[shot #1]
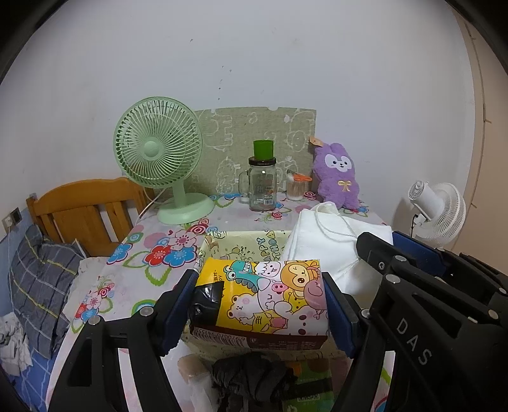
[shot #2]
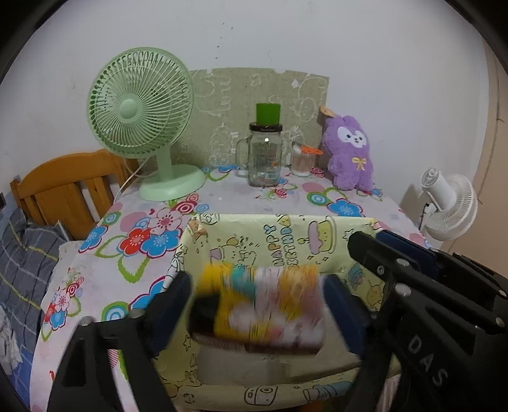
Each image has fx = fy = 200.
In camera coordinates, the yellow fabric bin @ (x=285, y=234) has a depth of 18.8cm.
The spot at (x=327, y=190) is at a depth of 43.8cm.
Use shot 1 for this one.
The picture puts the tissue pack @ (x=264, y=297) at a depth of 9.2cm.
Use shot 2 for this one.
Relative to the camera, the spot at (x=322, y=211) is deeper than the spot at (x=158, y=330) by 30.2cm.
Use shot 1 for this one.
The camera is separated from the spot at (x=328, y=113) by 53.0cm.
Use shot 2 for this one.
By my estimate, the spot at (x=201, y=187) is 43.6cm from the camera.
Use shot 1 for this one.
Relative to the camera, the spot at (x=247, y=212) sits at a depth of 52.9cm.
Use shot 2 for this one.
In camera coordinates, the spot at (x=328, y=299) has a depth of 8.7cm.
